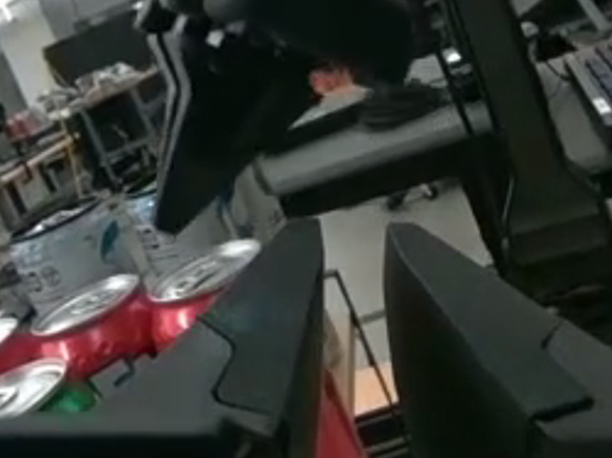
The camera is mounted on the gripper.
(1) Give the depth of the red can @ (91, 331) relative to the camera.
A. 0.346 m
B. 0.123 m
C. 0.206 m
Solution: A. 0.346 m
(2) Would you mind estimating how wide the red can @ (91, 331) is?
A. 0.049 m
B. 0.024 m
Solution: A. 0.049 m
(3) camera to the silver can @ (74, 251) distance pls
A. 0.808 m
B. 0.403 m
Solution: B. 0.403 m
